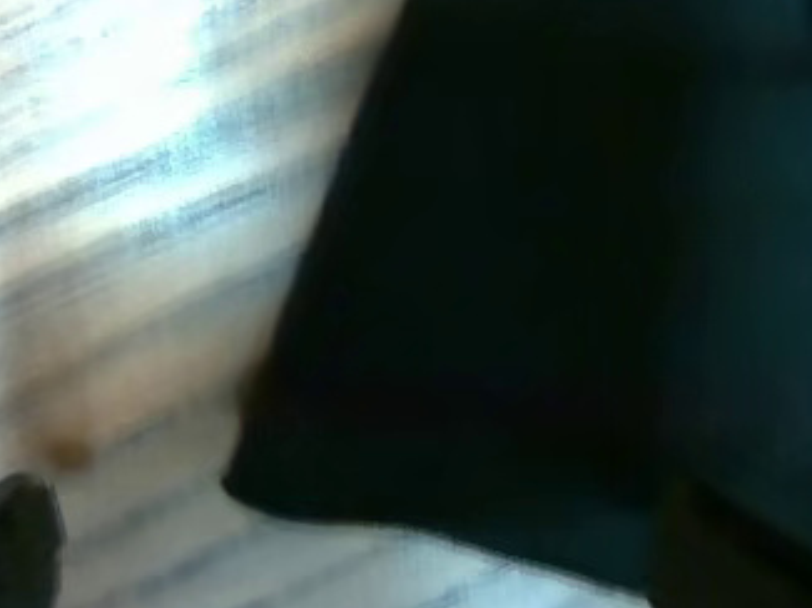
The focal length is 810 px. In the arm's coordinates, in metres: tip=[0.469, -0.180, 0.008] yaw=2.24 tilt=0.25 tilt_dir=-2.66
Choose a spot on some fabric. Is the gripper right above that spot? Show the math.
Fabric: at (733, 247)
Going straight down, the gripper lands at: (346, 472)
Offset right in the image ~ 0.048 m
Offset up in the image ~ 0.031 m
Image right, in the arm's axes = (cos(yaw), sin(yaw)) = (cos(2.24), sin(2.24)) = (-0.620, 0.784)
Image up, in the arm's axes = (-sin(yaw), cos(yaw)) = (-0.784, -0.620)
Move = offset right * image right + offset up * image up = 0.048 * (-0.620, 0.784) + 0.031 * (-0.784, -0.620) = (-0.054, 0.018) m
Goal = tip + move = (0.469, -0.180) + (-0.054, 0.018) = (0.415, -0.162) m
Distance to move = sqrt((-0.054)**2 + 0.018**2) = 0.057 m
Lined up (within 0.02 m)? 0.057 >= 0.02, so no
